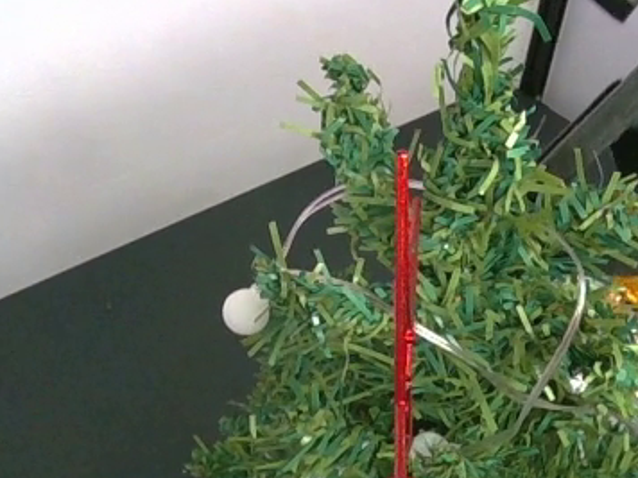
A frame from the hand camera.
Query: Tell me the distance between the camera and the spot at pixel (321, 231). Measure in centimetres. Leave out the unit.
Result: 79.6
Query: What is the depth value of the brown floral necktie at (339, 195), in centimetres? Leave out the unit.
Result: not found
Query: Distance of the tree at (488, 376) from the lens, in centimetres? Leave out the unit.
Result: 20.6
